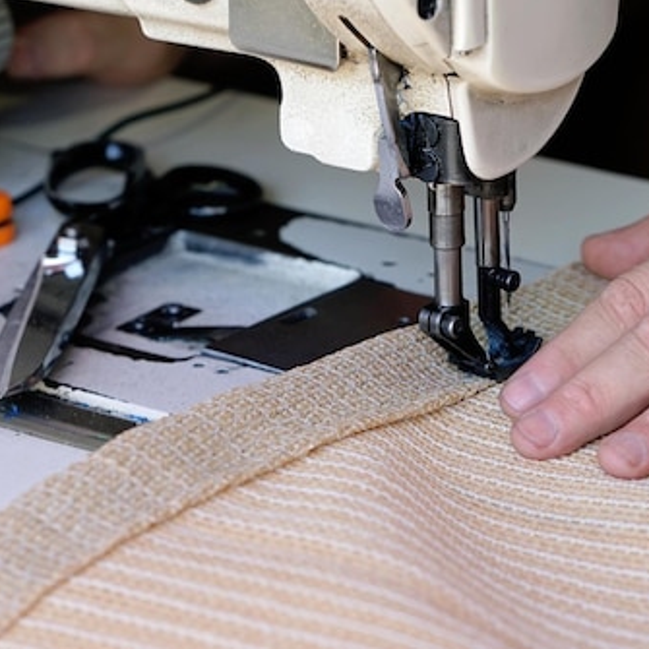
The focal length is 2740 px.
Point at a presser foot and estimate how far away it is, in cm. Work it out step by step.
Pixel: (471, 349)
Endpoints: (419, 318), (525, 359)
Apparent size = sqrt((525 - 419)**2 + (359 - 318)**2) = 114 px
Actual size ~ 3.9 cm
Depth = focal length * actual size / apparent size = 2740 * 3.9 / 114 = 93.7 cm
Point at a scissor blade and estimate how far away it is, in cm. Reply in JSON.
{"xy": [45, 310], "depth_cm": 97.6}
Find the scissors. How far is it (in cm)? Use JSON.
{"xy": [99, 245], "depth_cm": 103.2}
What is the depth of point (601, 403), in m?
0.892
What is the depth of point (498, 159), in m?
0.884
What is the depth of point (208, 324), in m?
0.998
